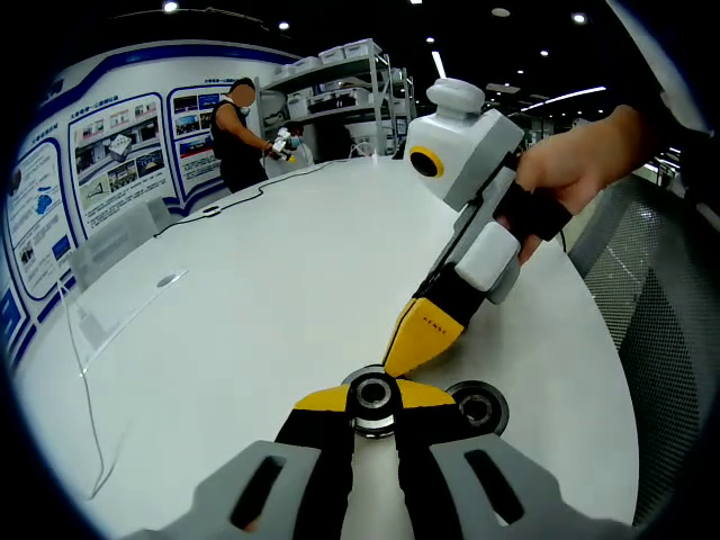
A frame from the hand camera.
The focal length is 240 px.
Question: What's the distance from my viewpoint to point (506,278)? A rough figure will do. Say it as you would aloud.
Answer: Fourteen centimetres.

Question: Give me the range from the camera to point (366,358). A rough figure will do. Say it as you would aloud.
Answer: Sixteen centimetres.

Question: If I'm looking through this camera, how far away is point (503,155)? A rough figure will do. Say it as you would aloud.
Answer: Twelve centimetres.

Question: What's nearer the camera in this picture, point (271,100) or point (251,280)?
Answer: Point (251,280).

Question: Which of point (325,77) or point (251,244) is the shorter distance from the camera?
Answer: Point (251,244).

